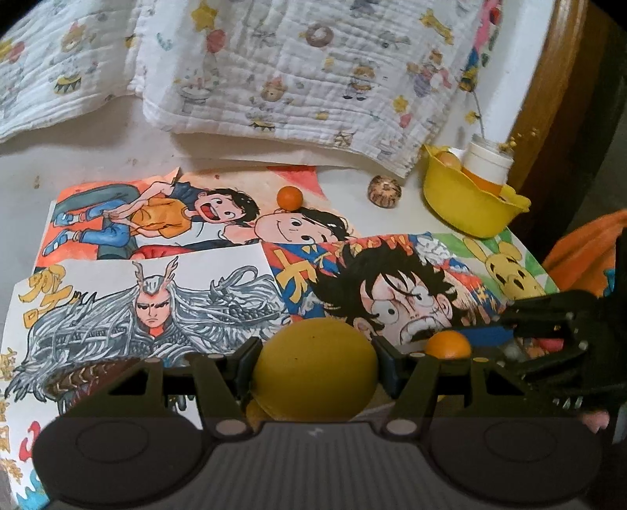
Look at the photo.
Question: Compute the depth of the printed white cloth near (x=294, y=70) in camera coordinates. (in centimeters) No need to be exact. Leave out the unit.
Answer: 28

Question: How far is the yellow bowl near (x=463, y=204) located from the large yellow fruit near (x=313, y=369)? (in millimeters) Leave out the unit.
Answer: 400

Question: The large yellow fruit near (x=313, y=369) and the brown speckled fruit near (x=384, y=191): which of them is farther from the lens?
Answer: brown speckled fruit

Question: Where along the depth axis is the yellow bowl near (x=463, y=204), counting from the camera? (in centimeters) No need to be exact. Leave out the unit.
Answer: 41

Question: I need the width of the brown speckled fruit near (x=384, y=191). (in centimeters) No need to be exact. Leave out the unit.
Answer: 5

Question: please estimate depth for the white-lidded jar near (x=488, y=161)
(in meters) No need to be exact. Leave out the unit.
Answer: 0.38

